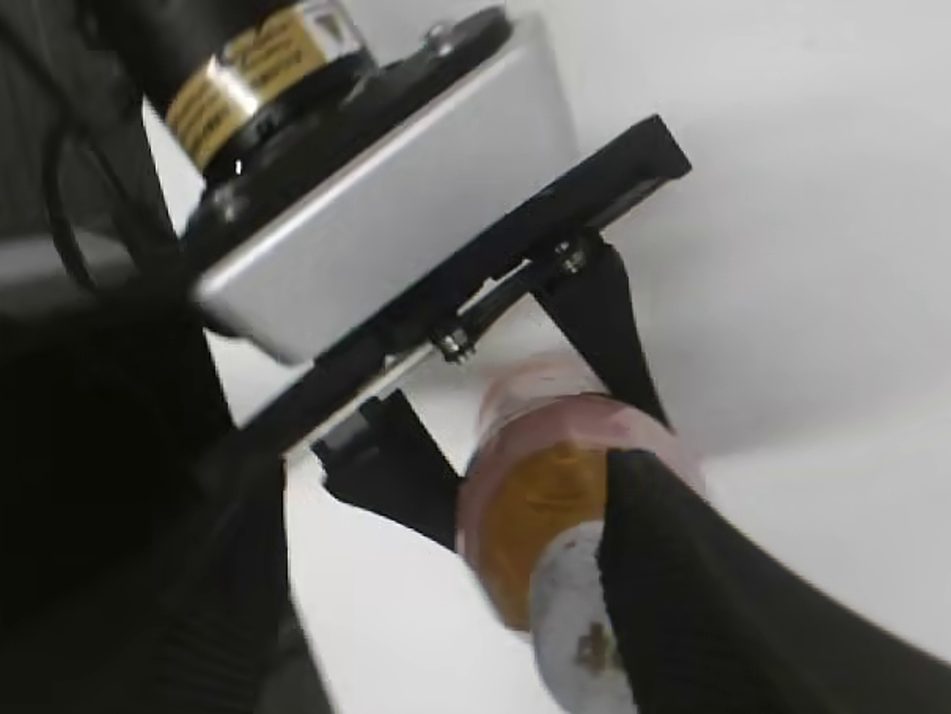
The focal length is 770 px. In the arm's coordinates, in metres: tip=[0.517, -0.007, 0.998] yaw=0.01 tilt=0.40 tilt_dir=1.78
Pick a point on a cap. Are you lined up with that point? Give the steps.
Cap: pixel (588, 648)
Going straight down, the gripper lands at: (467, 447)
Gap right in the picture ≈ 0.021 m
Gap up in the picture ≈ -0.021 m
Picture right, in the arm's axes = (cos(yaw), sin(yaw)) = (cos(0.01), sin(0.01)) = (1.000, 0.010)
Picture up, in the arm's axes = (-sin(yaw), cos(yaw)) = (-0.010, 1.000)
Move = gap right × picture right + gap up × picture up = 0.021 × (1.000, 0.010) + (-0.021) × (-0.010, 1.000) = (0.021, -0.021) m
Goal = tip + move = (0.517, -0.007) + (0.021, -0.021) = (0.538, -0.028) m
Length of the move = √(0.021² + (-0.021)²) = 0.030 m
Lined up (within 0.02 m)? 0.030 ≥ 0.02, so no
